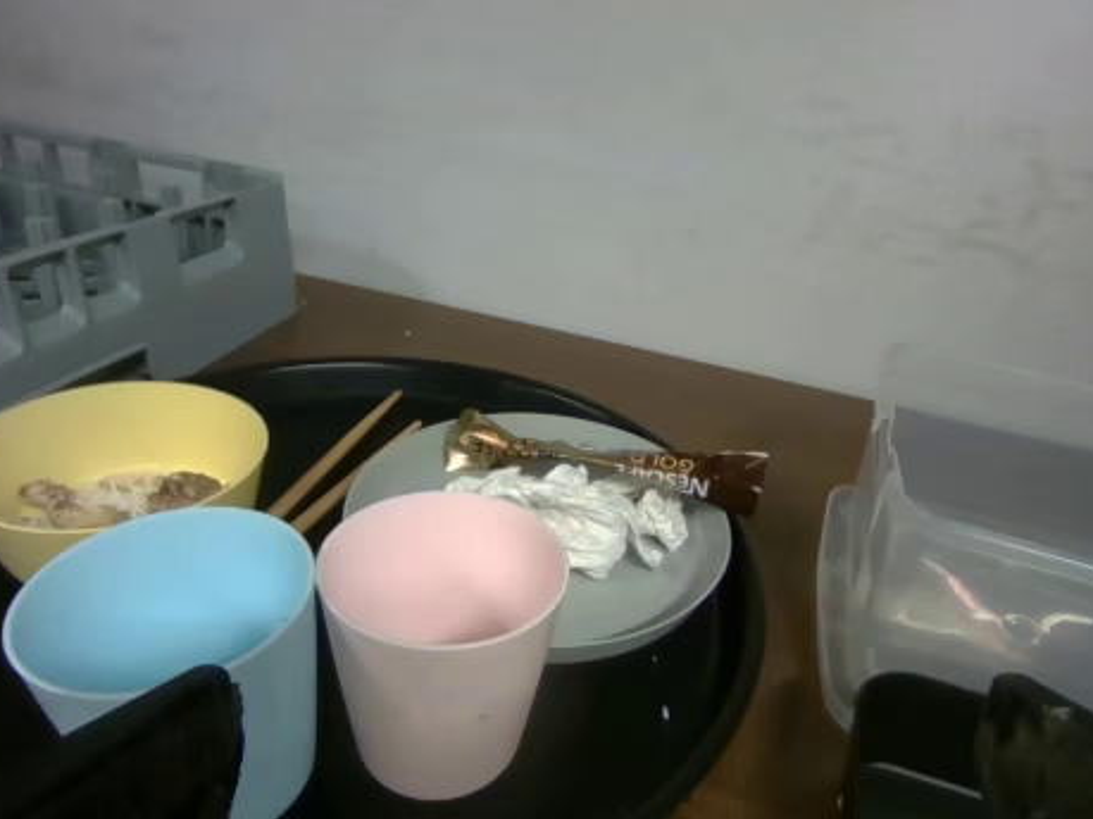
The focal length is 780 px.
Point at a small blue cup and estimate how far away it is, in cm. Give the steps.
Position in the image: (179, 594)
Endpoints: (67, 553), (312, 726)
Apparent size = √((312 − 67)² + (726 − 553)²) = 300 px
Actual size ≈ 8.7 cm
Distance = focal length × actual size ÷ apparent size = 780 × 8.7 ÷ 300 = 22.6 cm
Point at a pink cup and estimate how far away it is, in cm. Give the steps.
Position in the image: (439, 567)
Endpoints: (425, 493), (486, 784)
Apparent size = √((486 − 425)² + (784 − 493)²) = 297 px
Actual size ≈ 10.0 cm
Distance = focal length × actual size ÷ apparent size = 780 × 10.0 ÷ 297 = 26.3 cm
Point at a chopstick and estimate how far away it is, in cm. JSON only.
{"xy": [334, 496], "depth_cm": 39.3}
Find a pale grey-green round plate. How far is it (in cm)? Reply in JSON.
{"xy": [620, 610], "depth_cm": 35.4}
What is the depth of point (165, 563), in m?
0.239
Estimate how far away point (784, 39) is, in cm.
51.4
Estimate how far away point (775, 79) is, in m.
0.526
